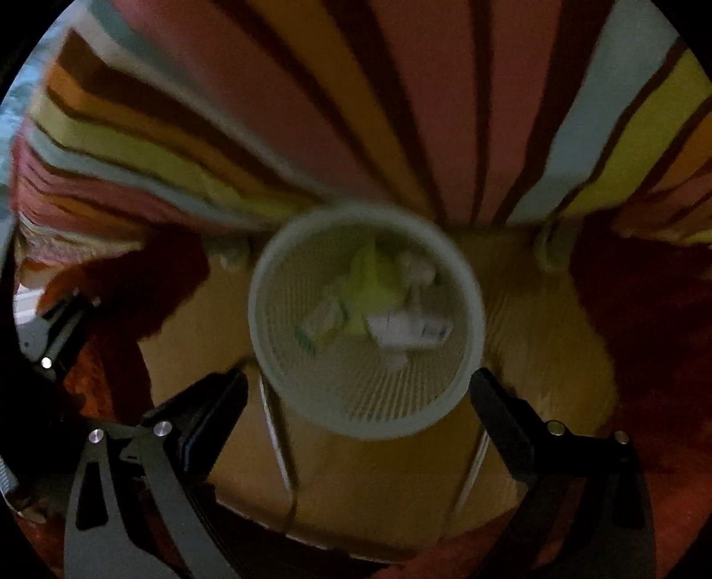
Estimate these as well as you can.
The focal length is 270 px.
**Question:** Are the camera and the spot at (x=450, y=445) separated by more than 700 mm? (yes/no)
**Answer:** No

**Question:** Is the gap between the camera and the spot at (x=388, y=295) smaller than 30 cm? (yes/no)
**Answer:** No

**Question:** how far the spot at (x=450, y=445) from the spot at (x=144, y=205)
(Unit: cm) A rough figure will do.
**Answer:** 64 cm

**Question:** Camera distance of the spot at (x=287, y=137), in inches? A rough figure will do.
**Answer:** 5 in

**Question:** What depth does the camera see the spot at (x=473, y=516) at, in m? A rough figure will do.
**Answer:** 0.49 m

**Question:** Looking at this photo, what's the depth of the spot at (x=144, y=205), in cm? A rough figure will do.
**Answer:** 18 cm

